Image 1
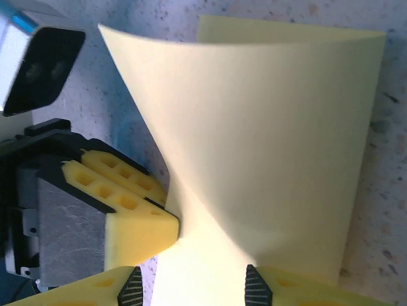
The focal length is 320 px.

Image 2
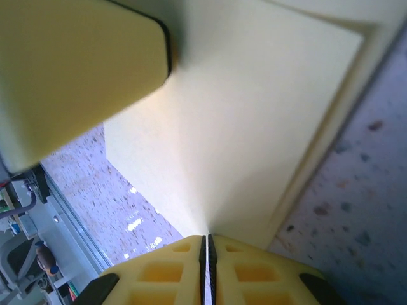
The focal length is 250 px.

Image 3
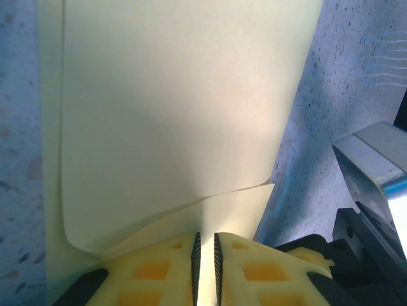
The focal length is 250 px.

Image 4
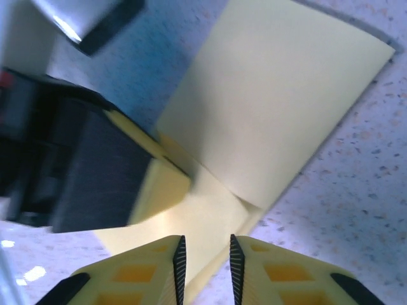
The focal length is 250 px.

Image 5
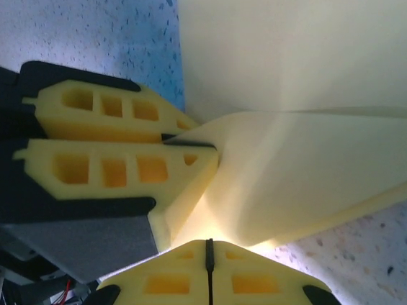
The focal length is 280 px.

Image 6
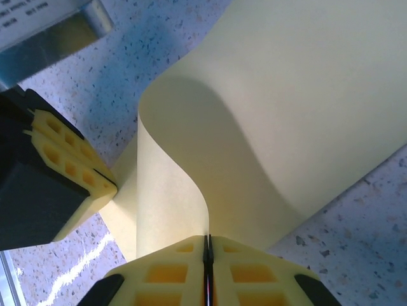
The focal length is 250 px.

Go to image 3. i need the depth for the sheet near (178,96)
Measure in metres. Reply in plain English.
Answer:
Estimated at 0.068m.
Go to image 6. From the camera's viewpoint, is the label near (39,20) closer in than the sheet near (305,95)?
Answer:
Yes
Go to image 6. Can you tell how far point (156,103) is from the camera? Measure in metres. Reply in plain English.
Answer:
That's 0.131m.
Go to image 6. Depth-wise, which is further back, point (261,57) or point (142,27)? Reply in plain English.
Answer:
Point (142,27), it's more distant.
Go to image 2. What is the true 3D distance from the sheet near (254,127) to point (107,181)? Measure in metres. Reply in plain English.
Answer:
Close to 0.118m.
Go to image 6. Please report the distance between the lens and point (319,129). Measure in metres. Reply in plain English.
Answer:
I'd estimate 0.099m.
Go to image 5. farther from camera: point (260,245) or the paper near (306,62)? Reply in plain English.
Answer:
Point (260,245) is more distant.
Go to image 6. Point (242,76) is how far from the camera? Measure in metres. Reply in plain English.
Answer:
Depth: 0.116m.
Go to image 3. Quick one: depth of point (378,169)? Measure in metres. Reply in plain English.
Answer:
Depth: 0.086m.
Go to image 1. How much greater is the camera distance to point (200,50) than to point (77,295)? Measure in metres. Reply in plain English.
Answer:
Point (200,50) sits 0.034m further back.
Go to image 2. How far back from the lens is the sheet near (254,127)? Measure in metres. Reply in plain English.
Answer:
Roughly 0.062m from the viewpoint.
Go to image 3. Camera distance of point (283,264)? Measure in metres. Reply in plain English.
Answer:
Its depth is about 0.066m.
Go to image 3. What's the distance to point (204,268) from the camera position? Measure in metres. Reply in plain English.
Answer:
0.107m.
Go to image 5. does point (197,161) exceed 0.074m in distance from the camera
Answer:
Yes
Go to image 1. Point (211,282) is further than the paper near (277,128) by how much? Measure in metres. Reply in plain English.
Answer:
0.054m behind.
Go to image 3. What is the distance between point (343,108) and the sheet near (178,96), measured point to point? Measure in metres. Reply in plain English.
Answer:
About 0.169m, straight-line.
